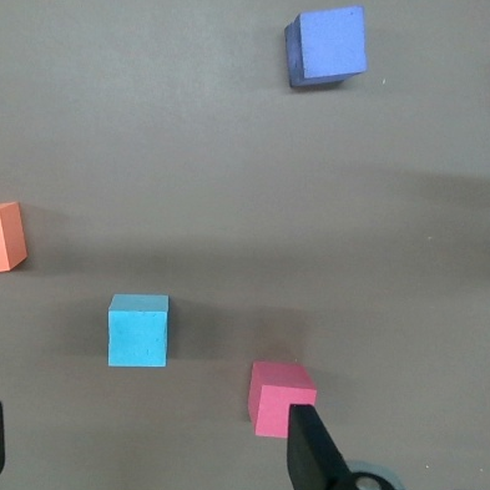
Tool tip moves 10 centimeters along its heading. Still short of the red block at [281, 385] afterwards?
Yes.
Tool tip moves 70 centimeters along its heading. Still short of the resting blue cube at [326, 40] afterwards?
No.
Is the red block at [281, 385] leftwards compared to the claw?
No.
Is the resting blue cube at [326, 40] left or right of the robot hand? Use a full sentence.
The resting blue cube at [326, 40] is positioned to the gripper's right.
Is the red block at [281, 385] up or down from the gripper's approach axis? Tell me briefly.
Move the gripper down.
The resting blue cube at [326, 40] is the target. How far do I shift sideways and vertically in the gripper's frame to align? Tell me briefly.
Go 14.6 centimeters to the right and 21.4 centimeters up.
